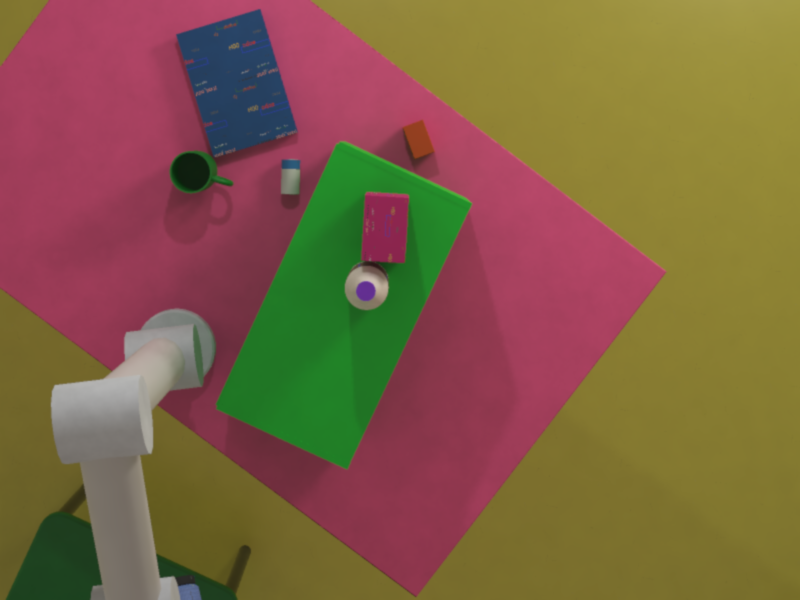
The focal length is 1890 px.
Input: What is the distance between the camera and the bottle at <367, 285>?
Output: 9.4ft
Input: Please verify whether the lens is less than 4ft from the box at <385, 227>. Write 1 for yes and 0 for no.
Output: 0
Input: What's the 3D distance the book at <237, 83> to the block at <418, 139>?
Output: 1.1ft
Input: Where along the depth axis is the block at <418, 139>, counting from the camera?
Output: 10.9ft
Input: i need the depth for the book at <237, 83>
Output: 10.9ft
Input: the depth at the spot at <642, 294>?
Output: 11.1ft
